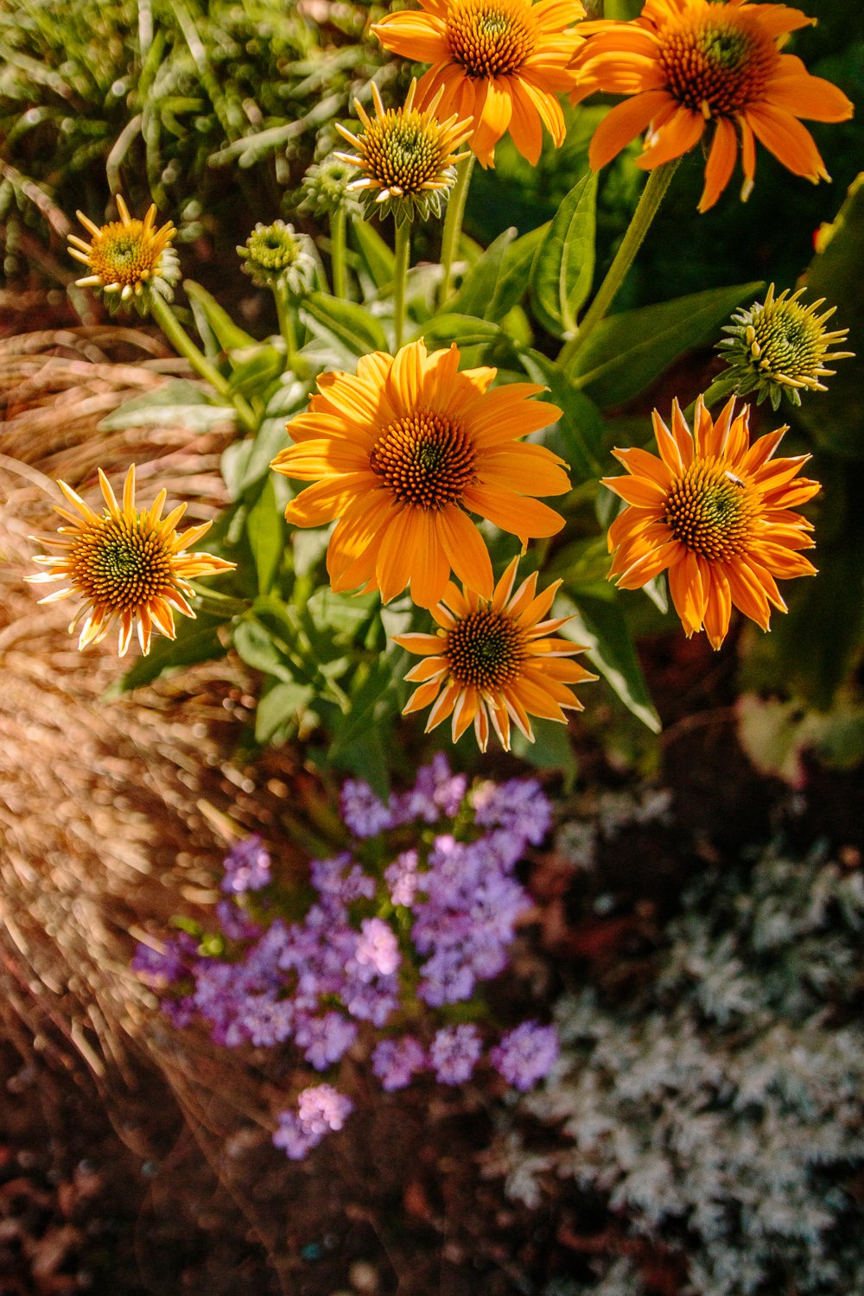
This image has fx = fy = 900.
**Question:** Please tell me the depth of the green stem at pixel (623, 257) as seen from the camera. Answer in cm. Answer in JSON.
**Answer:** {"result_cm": 27.0}

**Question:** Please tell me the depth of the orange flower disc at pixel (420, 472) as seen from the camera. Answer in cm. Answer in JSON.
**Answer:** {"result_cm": 25.7}

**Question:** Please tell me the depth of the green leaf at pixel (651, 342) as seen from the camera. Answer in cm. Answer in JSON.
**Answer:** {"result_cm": 31.5}

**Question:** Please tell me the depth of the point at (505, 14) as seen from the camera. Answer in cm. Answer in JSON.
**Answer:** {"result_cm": 26.5}

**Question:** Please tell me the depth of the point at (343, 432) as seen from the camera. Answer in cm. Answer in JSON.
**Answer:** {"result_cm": 25.6}

